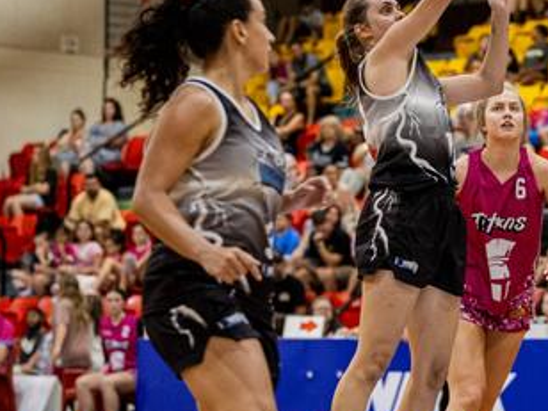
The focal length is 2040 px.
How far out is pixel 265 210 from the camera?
5.43m

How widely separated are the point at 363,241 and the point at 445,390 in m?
8.08

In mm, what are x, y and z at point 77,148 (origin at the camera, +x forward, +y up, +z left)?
(25956, 722, 2492)

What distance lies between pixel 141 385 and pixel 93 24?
11365 mm

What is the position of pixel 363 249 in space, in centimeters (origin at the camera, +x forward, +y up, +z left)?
(783, -17, -35)

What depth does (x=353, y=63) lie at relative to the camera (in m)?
8.14

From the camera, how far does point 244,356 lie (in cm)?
518

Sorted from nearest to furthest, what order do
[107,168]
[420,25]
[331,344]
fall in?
[420,25] → [331,344] → [107,168]

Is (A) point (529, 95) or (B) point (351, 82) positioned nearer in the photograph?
(B) point (351, 82)

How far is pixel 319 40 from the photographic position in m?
29.4

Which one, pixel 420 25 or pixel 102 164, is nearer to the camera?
pixel 420 25

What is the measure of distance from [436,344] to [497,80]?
1083mm

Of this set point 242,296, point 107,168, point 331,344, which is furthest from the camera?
point 107,168

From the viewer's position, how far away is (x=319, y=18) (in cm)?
2967

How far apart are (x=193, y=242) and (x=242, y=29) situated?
65 cm

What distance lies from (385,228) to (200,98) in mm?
2603

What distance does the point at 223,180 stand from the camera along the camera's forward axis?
211 inches

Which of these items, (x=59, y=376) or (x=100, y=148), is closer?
(x=59, y=376)

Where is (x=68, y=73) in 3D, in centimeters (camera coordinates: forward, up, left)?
(2899, 186, 291)

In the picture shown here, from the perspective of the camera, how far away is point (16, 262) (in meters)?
24.7

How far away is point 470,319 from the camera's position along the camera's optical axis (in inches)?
340

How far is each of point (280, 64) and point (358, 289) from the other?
426 inches

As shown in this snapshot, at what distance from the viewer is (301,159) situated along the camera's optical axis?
23300 millimetres
